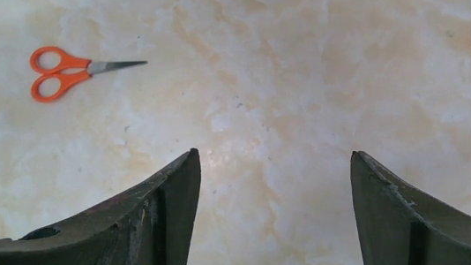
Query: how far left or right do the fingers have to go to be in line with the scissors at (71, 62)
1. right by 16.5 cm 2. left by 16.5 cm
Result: 2.
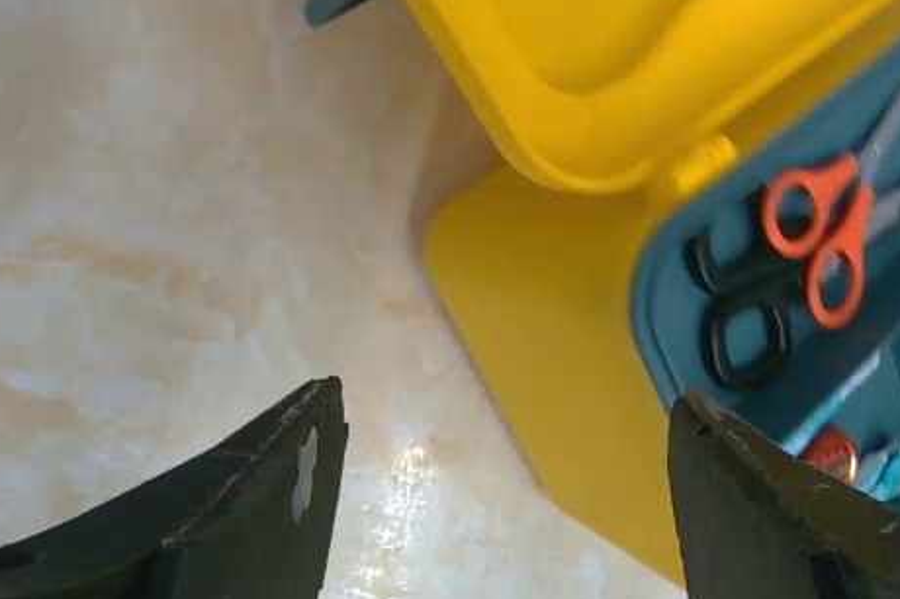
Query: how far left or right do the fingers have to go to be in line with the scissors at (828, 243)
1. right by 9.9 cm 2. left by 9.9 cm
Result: 1.
